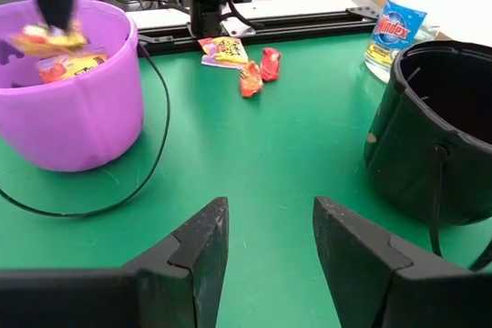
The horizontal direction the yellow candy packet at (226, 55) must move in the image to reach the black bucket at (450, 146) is right.
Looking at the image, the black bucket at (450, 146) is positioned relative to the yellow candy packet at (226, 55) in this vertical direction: down.
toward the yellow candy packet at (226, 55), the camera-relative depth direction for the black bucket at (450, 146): farther
